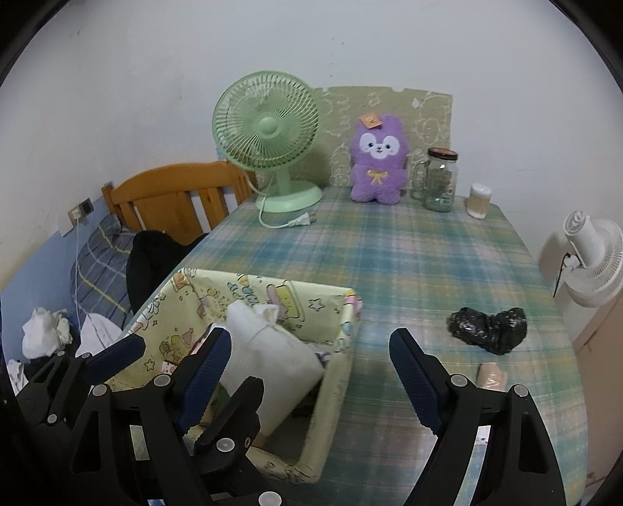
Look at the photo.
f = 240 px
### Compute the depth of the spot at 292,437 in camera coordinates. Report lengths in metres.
It's roughly 0.177 metres from the lens.

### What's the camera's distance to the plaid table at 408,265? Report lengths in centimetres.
35.5 centimetres from the camera.

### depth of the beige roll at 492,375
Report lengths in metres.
It's about 0.178 metres away.

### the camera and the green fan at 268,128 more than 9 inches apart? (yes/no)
yes

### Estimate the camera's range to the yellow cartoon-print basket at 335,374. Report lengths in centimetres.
It's 14.1 centimetres away.

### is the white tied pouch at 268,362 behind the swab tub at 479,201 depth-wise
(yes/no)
no

